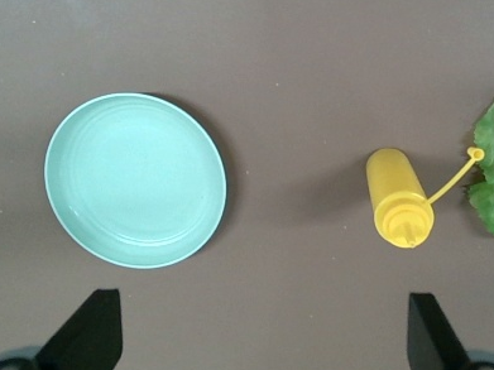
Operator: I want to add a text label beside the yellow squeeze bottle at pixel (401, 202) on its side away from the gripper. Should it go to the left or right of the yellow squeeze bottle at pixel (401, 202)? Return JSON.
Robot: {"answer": "right"}
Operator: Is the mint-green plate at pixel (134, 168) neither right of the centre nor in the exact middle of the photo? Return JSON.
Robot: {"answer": "yes"}
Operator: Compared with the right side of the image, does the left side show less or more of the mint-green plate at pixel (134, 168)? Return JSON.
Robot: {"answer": "more"}
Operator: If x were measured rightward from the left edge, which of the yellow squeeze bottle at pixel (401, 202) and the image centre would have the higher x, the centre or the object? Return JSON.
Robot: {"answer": "the object"}
